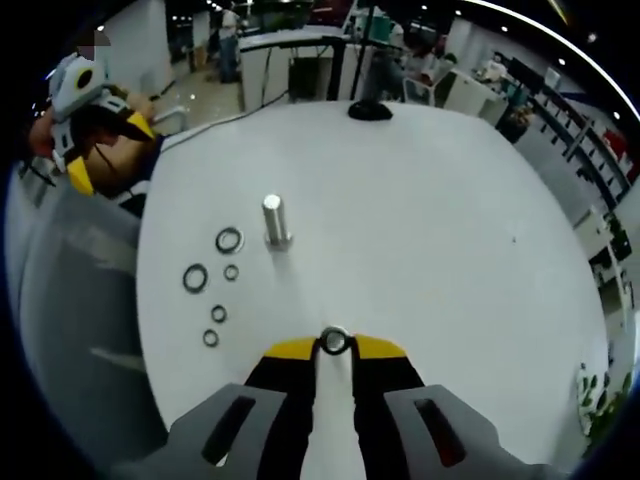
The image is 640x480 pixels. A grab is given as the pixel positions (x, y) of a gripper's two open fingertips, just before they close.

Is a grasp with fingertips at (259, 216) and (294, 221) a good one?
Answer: Yes

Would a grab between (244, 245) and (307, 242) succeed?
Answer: No

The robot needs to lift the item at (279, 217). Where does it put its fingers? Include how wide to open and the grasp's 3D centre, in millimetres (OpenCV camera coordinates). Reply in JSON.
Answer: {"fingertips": [[266, 234], [286, 212]], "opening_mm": 32, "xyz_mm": [-49, -22, 205]}

